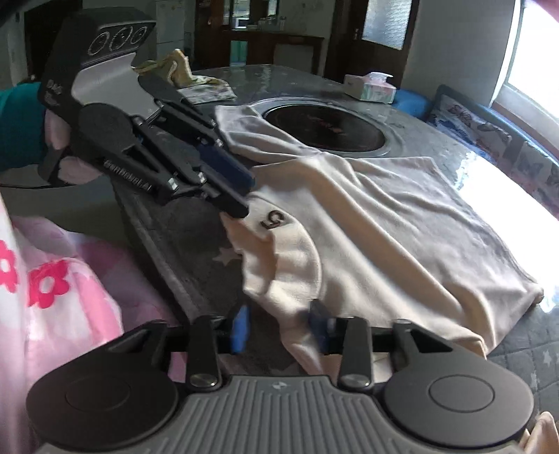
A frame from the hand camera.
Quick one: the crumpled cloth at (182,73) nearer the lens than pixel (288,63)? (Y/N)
Y
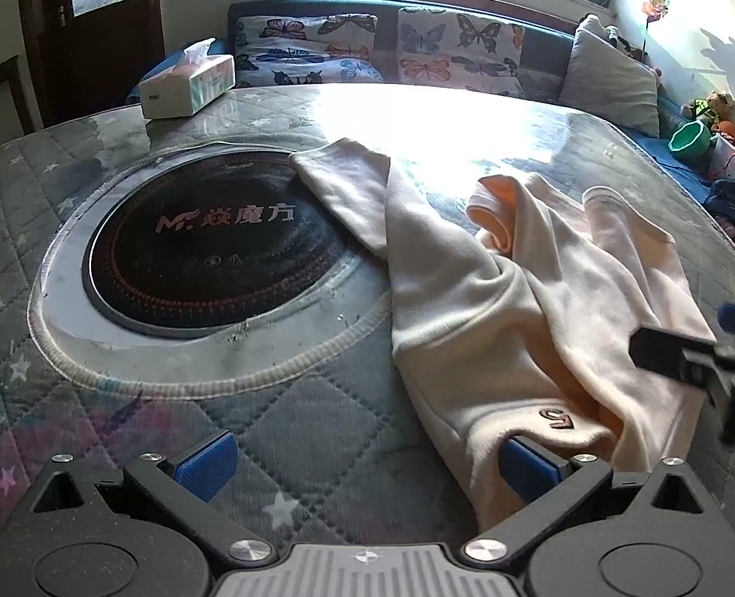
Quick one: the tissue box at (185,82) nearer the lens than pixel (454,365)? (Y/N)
N
